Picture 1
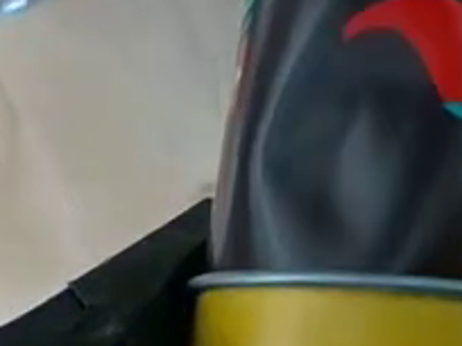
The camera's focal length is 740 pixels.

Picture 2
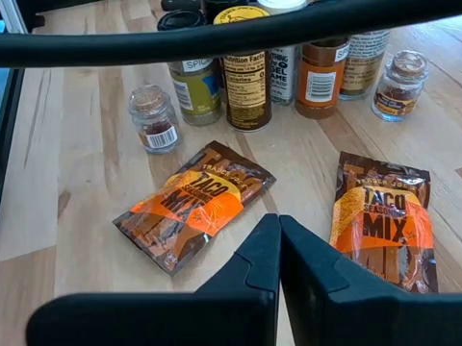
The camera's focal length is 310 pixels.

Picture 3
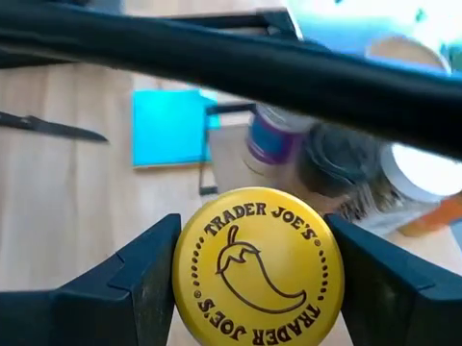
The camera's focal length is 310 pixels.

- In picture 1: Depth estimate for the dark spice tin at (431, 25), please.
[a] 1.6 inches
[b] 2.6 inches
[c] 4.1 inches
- b
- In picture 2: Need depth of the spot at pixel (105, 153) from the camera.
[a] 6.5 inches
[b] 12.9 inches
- b
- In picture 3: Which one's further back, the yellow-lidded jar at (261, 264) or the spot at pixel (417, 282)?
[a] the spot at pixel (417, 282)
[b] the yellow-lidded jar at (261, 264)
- b
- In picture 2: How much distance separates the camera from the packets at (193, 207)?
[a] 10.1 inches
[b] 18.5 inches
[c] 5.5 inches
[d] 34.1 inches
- a
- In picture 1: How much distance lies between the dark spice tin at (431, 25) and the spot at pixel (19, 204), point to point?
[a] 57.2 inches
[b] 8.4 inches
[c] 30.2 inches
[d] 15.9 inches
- b
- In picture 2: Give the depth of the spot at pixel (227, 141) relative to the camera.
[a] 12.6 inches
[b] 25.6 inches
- a
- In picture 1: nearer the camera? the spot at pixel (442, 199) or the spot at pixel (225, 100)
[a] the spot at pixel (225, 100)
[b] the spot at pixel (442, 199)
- b
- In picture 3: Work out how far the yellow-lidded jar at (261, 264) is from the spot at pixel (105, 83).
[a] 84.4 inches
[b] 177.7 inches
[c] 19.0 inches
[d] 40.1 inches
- c
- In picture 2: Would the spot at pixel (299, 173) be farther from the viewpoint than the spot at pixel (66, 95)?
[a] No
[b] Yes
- a
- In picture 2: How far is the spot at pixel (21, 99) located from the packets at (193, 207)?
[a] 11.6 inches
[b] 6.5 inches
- a
